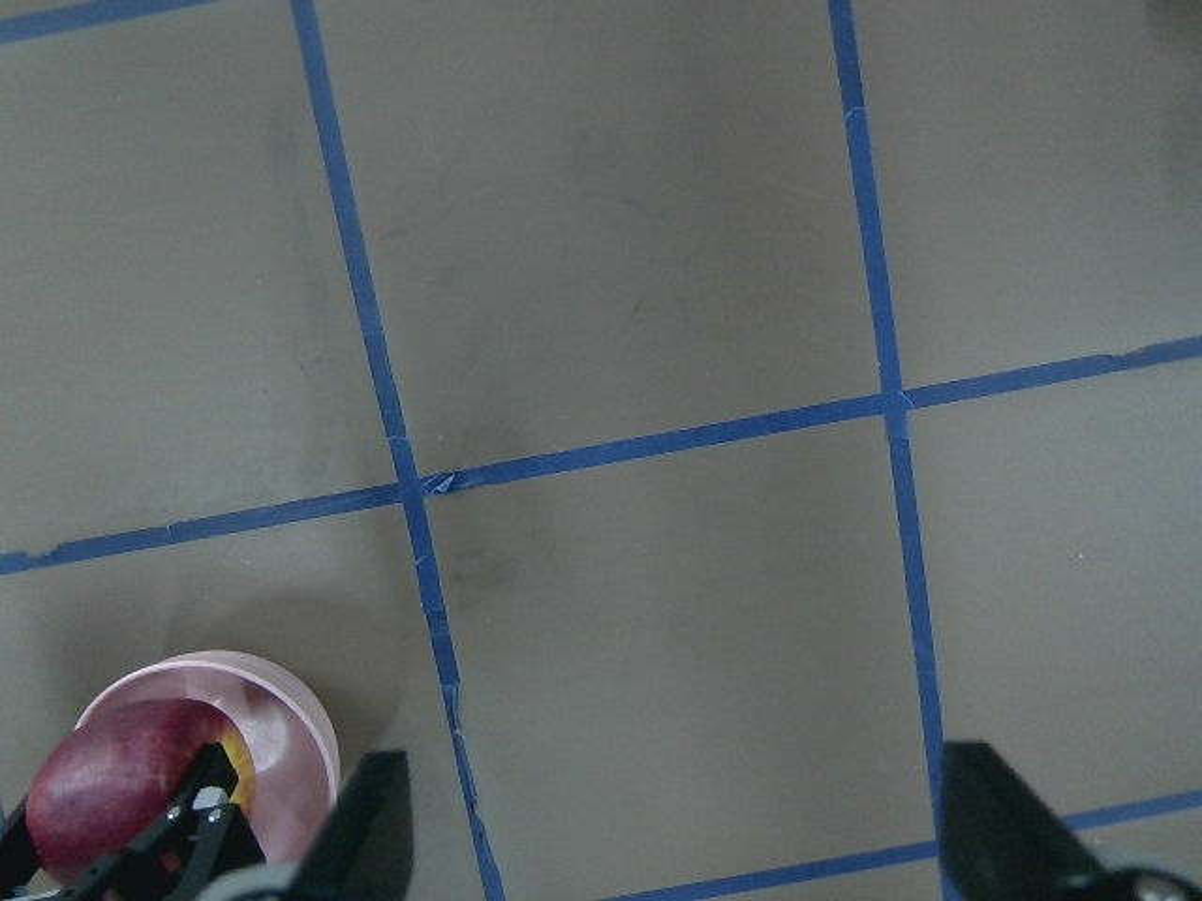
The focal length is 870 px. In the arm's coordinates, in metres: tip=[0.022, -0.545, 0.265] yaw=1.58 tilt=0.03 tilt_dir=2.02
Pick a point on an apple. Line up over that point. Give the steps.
Apple: at (115, 774)
Going straight down, the gripper lands at: (621, 522)
Error right in the image: about -0.198 m
Error up in the image: about -0.074 m
Image right, in the arm's axes = (cos(yaw), sin(yaw)) = (cos(1.58), sin(1.58)) = (-0.009, 1.000)
Image up, in the arm's axes = (-sin(yaw), cos(yaw)) = (-1.000, -0.009)
Move = error right * image right + error up * image up = -0.198 * (-0.009, 1.000) + (-0.074) * (-1.000, -0.009) = (0.076, -0.197) m
New position = tip + move = (0.022, -0.545) + (0.076, -0.197) = (0.098, -0.742) m
Length of the move = sqrt(0.076^2 + (-0.197)^2) = 0.211 m
Lined up to begin with (within 0.02 m)? 0.211 >= 0.02, so no
